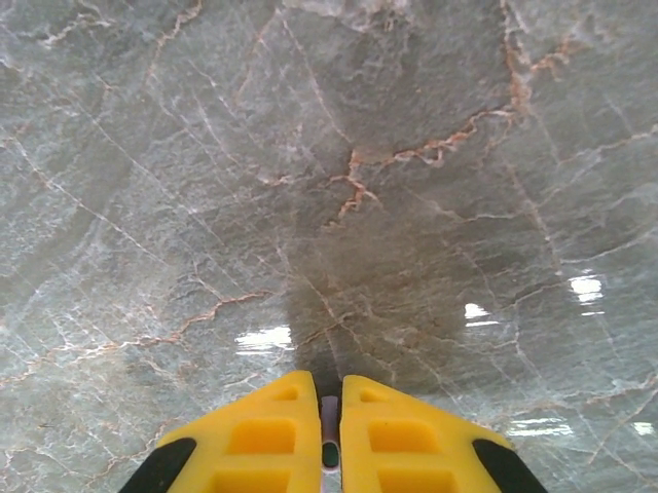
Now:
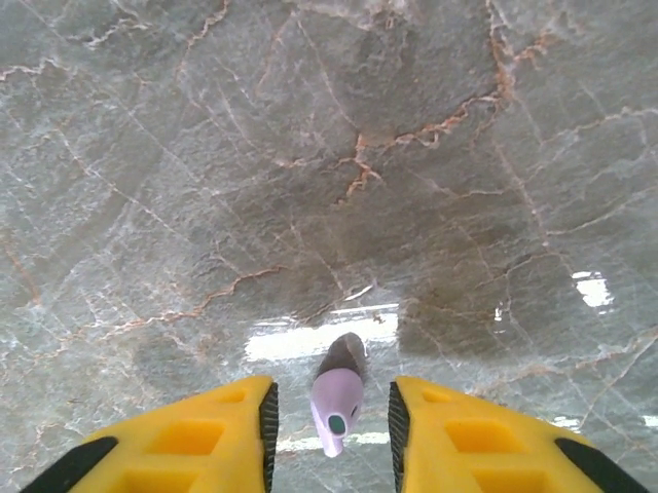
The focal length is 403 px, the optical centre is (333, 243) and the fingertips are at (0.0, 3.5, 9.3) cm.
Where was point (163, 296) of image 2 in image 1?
[138, 319]
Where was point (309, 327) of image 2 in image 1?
[298, 355]
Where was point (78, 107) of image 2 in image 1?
[36, 113]
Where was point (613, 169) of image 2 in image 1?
[638, 194]
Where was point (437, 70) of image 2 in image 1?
[442, 79]
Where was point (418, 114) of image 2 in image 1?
[421, 129]
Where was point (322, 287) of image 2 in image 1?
[311, 314]
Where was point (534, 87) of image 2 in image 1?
[552, 101]
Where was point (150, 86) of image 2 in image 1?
[116, 92]
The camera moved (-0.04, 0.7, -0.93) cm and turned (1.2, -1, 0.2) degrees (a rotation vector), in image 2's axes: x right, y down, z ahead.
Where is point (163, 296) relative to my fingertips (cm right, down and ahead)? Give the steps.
In image 1: (138, 319)
Lens distortion: small
Corrected for the turn = (138, 319) rotated by (-1.2, 1, -0.2) degrees = (146, 328)
Shift in y = 328 − 296 = 32 px
Pixels from centre = 328 − 243 = 85 px
Depth = (focal length × move down − pixels from centre × move ahead) ÷ shift = (403 × 0.7 − 85 × (-0.93)) ÷ 32 = (282.1 − (-79.05)) ÷ 32 = 361.15 ÷ 32 = 11.3 cm
Right of the camera = (x − centre x) × depth ÷ focal length = (163 − 333) × 11.3 ÷ 403 = -4.8 cm
Down from the camera = (y − centre y) × depth ÷ focal length = (296 − 243) × 11.3 ÷ 403 = 1.5 cm
Offset = (right, down, depth) − fingertips = (-4.8, 1.5, 11.3) − (0.0, 3.5, 9.3) = (-4.8, -2.0, 2.0) cm
If I closed now, would that point be between the fingertips? no
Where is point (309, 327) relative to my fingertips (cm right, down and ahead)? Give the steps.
In image 1: (298, 355)
Lens distortion: small
Corrected for the turn = (298, 355) rotated by (-1.2, 1, -0.2) degrees = (305, 364)
Shift in y = 364 − 327 = 37 px
Pixels from centre = 364 − 243 = 121 px
Depth = (focal length × move down − pixels from centre × move ahead) ÷ shift = (403 × 0.7 − 121 × (-0.93)) ÷ 37 = (282.1 − (-112.53)) ÷ 37 = 394.63 ÷ 37 = 10.7 cm
Right of the camera = (x − centre x) × depth ÷ focal length = (309 − 333) × 10.7 ÷ 403 = -0.6 cm
Down from the camera = (y − centre y) × depth ÷ focal length = (327 − 243) × 10.7 ÷ 403 = 2.2 cm
Offset = (right, down, depth) − fingertips = (-0.6, 2.2, 10.7) − (0.0, 3.5, 9.3) = (-0.6, -1.3, 1.4) cm
If I closed now, would that point be between the fingertips? no
